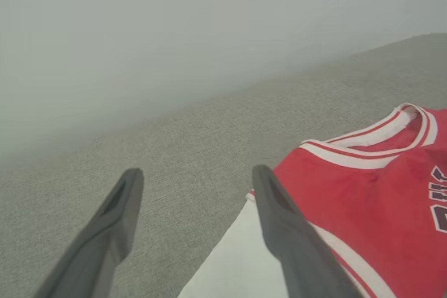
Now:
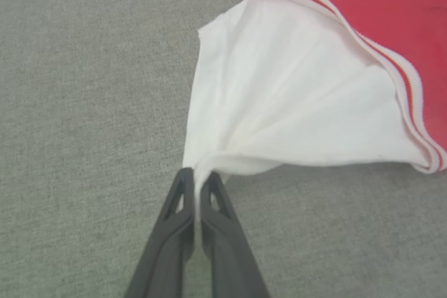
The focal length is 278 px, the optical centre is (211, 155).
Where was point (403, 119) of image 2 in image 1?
out of view
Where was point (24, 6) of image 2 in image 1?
out of view
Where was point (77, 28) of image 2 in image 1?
out of view
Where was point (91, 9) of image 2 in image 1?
[28, 270]
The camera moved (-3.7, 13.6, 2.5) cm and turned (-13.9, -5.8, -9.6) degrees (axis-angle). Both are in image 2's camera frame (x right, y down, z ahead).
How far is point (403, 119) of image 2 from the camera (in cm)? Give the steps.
Same point in image 1: out of view, so can't triangulate
Depth by eye ≈ 14.8 cm
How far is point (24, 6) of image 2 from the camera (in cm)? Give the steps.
Same point in image 1: out of view, so can't triangulate
Depth by eye ≈ 24.1 cm
